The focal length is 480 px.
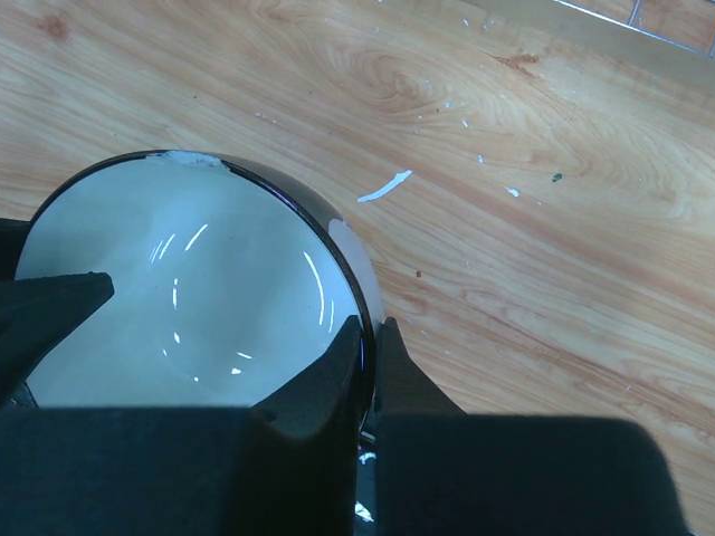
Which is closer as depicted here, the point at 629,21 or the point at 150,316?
the point at 150,316

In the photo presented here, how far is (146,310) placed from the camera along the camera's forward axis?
178mm

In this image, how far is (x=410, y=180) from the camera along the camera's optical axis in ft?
0.877

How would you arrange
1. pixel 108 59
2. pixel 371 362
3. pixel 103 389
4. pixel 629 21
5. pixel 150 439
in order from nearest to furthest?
pixel 150 439, pixel 371 362, pixel 103 389, pixel 629 21, pixel 108 59

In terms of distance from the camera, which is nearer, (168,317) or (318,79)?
(168,317)

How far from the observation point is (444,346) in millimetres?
274

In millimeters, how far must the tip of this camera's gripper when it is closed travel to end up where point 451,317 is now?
133

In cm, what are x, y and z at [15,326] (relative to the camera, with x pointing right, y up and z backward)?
(-9.0, -1.5, -13.2)

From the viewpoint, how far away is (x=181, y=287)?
0.181m

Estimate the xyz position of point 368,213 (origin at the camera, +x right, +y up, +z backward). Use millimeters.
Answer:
(6, 31, -272)

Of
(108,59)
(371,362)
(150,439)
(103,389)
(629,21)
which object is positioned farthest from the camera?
(108,59)

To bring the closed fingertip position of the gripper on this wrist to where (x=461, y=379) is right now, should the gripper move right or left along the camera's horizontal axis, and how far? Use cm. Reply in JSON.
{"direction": "right", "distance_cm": 5.6}

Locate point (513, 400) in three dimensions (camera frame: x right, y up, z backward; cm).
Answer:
(9.0, -7.7, -27.2)

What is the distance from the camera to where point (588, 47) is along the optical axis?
0.250 m

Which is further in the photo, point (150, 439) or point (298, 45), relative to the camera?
point (298, 45)

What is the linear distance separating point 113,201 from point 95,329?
0.047 m

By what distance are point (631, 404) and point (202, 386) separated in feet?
0.765

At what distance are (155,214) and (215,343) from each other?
2.00 inches

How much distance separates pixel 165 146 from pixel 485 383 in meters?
0.228

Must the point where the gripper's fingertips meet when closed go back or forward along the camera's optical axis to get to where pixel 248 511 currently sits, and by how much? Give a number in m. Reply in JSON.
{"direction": "back", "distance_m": 0.112}

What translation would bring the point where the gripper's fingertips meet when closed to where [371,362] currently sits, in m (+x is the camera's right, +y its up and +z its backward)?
(-0.002, -0.003, 0.038)

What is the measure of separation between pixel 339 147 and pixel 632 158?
16.3 centimetres

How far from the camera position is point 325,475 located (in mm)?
53

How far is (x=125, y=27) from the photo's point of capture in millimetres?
277

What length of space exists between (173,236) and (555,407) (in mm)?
223

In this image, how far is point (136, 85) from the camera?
0.280m

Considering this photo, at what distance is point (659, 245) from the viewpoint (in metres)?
0.255
